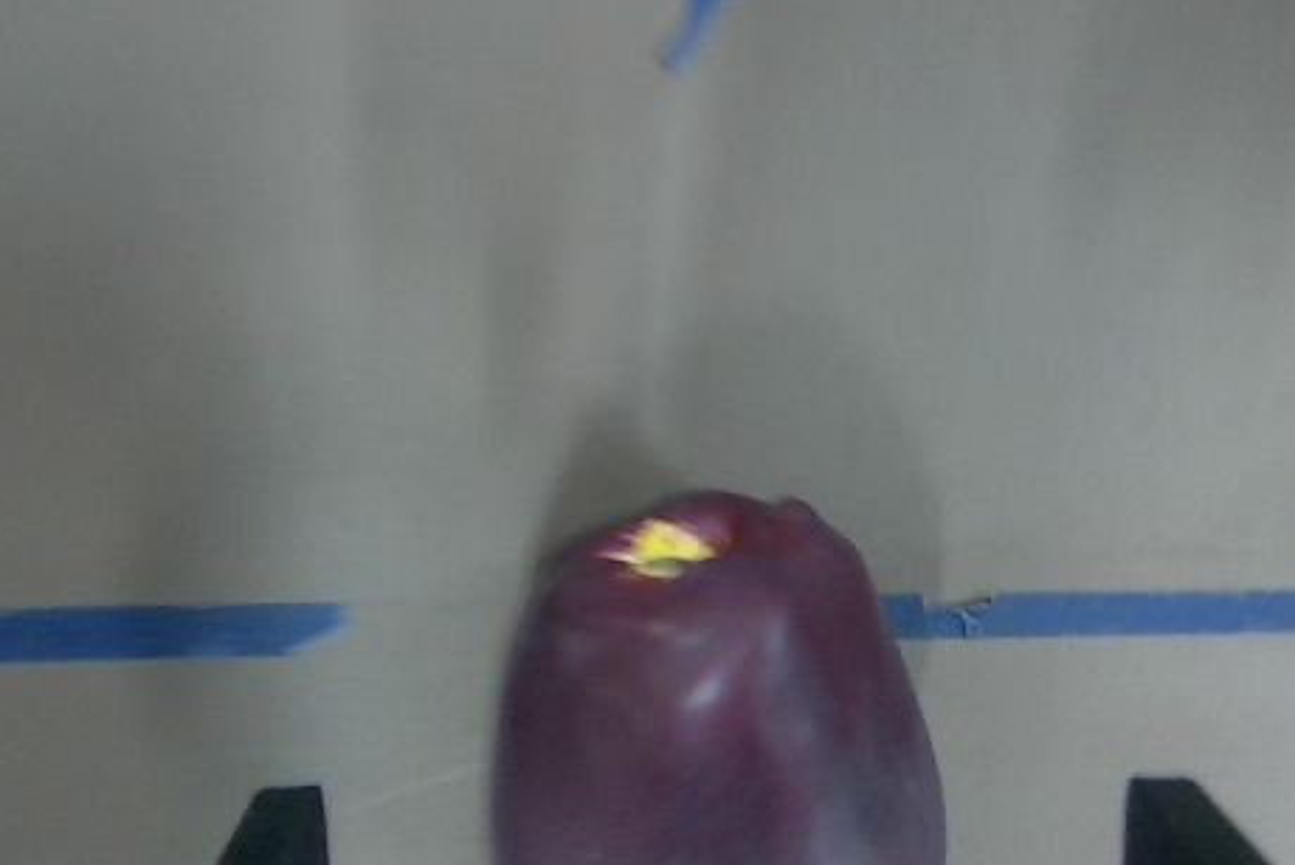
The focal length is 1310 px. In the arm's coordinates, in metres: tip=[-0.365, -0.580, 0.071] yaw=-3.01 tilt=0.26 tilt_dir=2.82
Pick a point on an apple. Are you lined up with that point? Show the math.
Apple: pixel (722, 790)
Going straight down, the gripper lands at: (671, 725)
Error right in the image ≈ 0.006 m
Error up in the image ≈ -0.009 m
Image right, in the arm's axes = (cos(yaw), sin(yaw)) = (cos(-3.01), sin(-3.01)) = (-0.991, -0.131)
Image up, in the arm's axes = (-sin(yaw), cos(yaw)) = (0.131, -0.991)
Move = error right × image right + error up × image up = 0.006 × (-0.991, -0.131) + (-0.009) × (0.131, -0.991) = (-0.007, 0.008) m
Target = tip + move = (-0.365, -0.580) + (-0.007, 0.008) = (-0.372, -0.572) m
Length of the move = √((-0.007)² + 0.008²) = 0.011 m
Lined up (within 0.02 m)? 0.011 < 0.02, so yes
